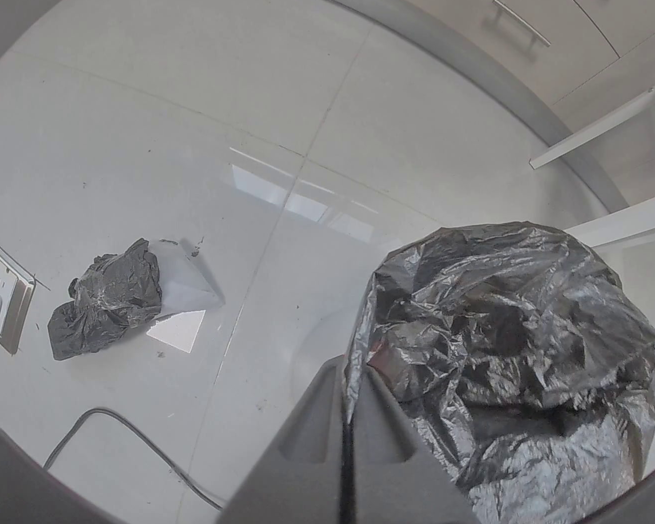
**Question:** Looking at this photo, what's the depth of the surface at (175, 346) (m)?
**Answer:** 0.282

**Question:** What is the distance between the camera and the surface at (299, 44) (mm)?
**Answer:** 390

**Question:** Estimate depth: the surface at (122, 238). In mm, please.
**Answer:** 279

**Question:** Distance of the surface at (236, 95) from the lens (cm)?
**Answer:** 34.4

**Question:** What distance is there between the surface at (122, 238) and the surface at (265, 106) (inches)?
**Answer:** 11.1

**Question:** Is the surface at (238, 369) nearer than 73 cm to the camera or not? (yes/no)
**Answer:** Yes

